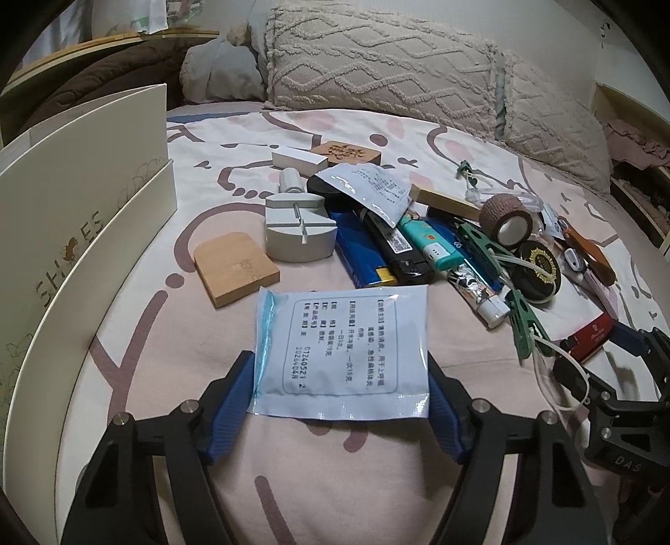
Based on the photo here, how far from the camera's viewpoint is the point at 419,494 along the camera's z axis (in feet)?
0.25

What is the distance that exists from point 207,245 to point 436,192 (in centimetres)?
17.6

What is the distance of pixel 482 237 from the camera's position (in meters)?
0.17

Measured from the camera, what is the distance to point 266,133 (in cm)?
31.2

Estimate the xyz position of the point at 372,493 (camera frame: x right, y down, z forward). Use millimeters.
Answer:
(16, 81, 77)

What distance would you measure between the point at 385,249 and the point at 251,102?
0.73 meters

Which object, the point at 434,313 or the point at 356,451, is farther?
the point at 434,313

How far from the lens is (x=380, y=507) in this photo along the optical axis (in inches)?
2.86

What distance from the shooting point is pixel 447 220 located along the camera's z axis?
199mm

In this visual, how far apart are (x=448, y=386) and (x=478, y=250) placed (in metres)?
0.12

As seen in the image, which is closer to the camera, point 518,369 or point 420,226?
point 518,369

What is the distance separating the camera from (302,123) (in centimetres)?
32.1

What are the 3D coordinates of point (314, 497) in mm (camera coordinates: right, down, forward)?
(-7, 81, 75)

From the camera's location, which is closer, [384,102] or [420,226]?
[420,226]

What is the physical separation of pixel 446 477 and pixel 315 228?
15.5 cm

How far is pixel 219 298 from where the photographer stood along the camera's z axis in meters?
0.13

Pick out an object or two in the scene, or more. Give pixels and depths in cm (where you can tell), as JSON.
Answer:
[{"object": "grey metal block", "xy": [300, 227], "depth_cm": 16.0}, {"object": "white shoe box", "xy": [84, 201]}, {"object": "pale blue printed sachet", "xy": [341, 344], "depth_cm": 11.2}]

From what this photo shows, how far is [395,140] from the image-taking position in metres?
0.31
